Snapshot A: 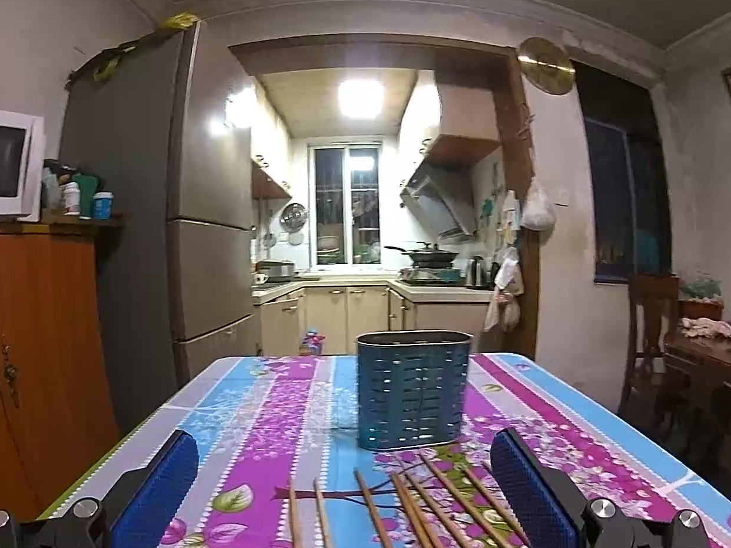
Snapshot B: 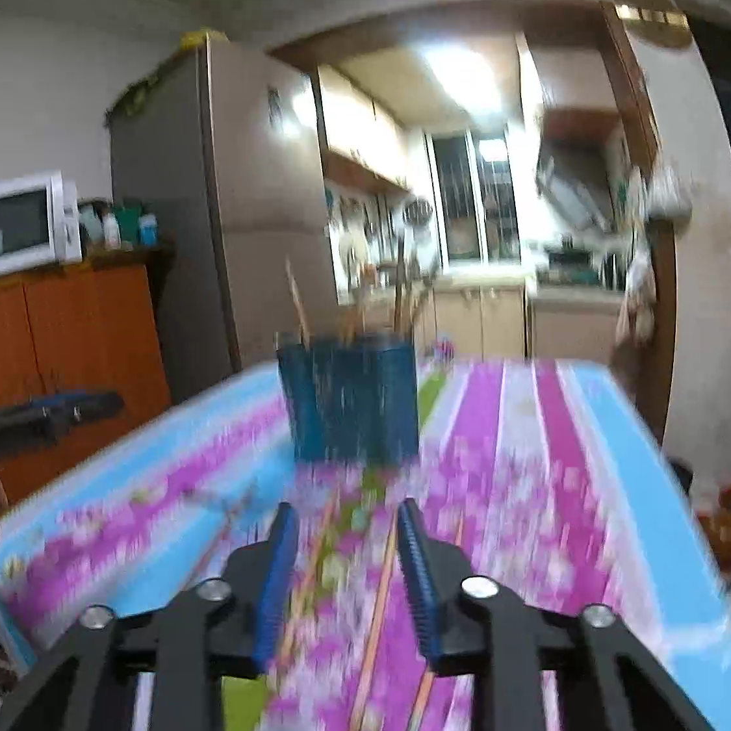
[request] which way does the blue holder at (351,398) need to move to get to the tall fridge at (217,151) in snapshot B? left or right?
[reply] left
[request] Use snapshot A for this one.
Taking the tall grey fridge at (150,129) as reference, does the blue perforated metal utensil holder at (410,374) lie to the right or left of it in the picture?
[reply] right
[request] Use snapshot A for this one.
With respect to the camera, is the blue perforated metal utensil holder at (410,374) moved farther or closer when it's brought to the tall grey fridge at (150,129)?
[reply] farther
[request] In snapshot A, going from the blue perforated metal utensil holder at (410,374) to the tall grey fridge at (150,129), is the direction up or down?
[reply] up
